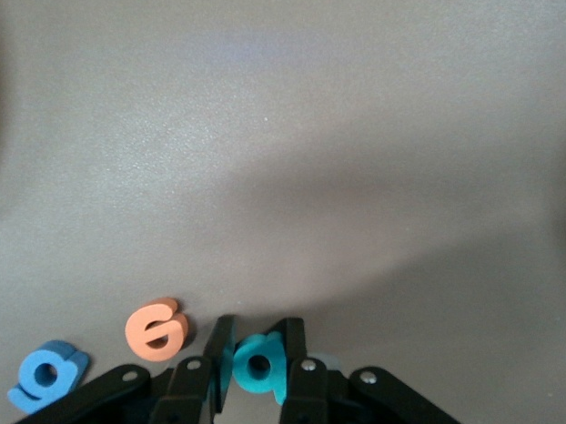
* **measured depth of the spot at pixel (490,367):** 0.16 metres
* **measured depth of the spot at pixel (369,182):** 0.15 metres
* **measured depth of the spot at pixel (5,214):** 0.15 metres
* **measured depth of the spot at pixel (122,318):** 0.16 metres
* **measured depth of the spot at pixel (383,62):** 0.14 metres
